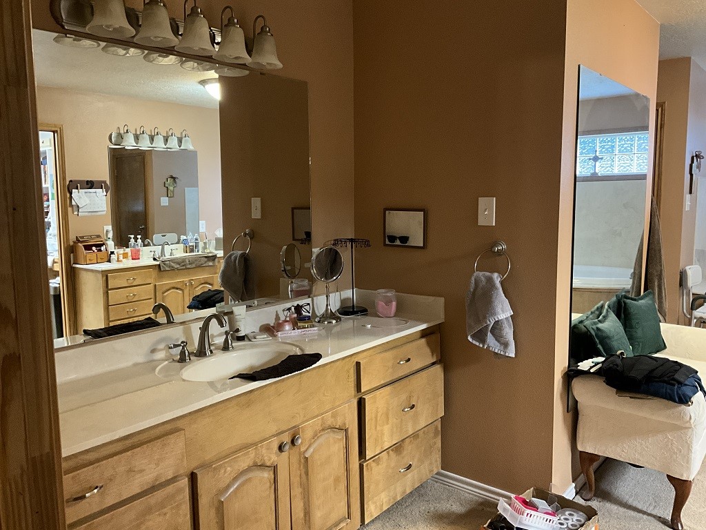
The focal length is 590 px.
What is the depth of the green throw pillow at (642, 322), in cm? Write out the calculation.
Opposite edges: (633, 296), (650, 355)
Actual span ≈ 34.2 cm
Span in pixels = √((650 - 633)² + (355 - 296)²) = 61 px
Distance from the camera = focal length × actual span / span in pixels = 590 × 34.2 / 61 = 330.8 cm
